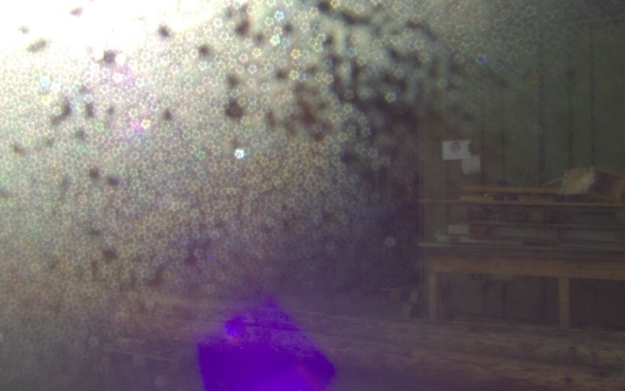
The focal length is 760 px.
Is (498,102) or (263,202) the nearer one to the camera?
(498,102)

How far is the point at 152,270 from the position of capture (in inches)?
433

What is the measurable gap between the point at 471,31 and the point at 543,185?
1.83m

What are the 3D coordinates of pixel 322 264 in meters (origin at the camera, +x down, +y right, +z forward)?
(0.99, 0.11, 11.56)

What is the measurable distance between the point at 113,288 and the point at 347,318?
368cm

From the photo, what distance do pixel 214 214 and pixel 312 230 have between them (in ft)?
6.76

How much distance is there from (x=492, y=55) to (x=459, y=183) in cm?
130

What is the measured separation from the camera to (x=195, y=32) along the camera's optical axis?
16950 millimetres

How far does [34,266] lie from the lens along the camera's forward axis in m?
11.0

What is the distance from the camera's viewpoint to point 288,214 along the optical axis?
11.2m

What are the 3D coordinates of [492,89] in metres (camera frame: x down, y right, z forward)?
(-1.04, 1.78, 8.18)

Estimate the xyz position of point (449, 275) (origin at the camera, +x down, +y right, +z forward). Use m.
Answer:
(0.65, 1.13, 6.85)

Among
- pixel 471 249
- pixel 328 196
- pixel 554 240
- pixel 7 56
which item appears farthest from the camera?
pixel 7 56

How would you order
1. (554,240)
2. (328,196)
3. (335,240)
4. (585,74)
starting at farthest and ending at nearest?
(328,196) → (335,240) → (585,74) → (554,240)

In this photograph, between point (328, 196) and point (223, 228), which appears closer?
point (223, 228)

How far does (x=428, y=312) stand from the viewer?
846 cm

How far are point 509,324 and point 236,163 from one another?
4727 millimetres

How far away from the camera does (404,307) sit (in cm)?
946

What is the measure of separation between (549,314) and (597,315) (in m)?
0.41

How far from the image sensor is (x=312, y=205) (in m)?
11.4

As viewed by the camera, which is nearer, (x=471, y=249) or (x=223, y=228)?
(x=471, y=249)

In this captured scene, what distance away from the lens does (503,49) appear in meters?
8.12

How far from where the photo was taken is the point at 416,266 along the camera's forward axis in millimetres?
10103
